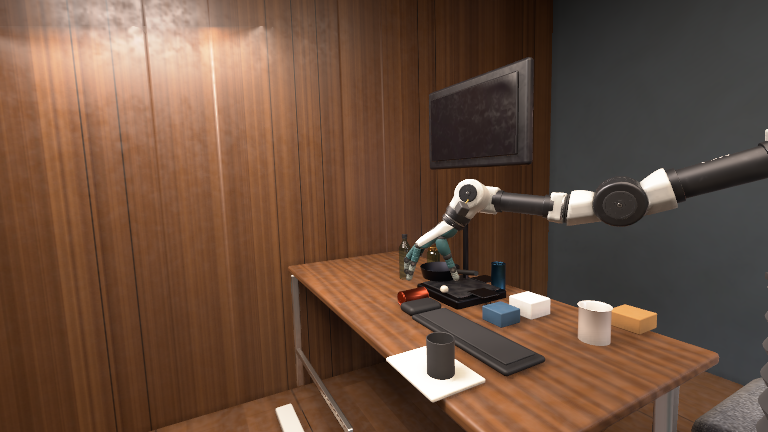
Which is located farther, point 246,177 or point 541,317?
point 246,177

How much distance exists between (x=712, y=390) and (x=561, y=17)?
2762 mm

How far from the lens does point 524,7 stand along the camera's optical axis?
111.56 inches

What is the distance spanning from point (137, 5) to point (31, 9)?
38.9cm

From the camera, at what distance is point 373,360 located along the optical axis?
2.453 meters

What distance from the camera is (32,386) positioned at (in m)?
1.630

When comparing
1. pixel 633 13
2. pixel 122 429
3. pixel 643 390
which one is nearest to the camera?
pixel 643 390

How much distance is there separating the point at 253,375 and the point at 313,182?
116.5 centimetres

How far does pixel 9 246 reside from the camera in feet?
5.106

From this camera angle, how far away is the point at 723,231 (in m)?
2.130

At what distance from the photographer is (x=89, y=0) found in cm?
161.3

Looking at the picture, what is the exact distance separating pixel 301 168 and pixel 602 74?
229.2 cm

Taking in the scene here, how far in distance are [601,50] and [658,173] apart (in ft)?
8.172

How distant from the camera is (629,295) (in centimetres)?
262.3

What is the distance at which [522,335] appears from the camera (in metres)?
1.135

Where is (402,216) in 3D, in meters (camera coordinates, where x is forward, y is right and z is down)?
(2.468, 0.126, 0.003)

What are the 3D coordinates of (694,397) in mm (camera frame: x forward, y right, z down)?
(2007, 1716, 1003)

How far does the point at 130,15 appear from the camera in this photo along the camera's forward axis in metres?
1.686

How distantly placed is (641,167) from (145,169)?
118.60 inches

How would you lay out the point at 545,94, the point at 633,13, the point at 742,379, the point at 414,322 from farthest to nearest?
1. the point at 545,94
2. the point at 633,13
3. the point at 742,379
4. the point at 414,322

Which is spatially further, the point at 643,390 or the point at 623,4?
the point at 623,4

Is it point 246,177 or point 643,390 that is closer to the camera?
point 643,390

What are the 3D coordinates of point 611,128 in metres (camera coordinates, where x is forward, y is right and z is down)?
(2.645, 1.656, -0.637)
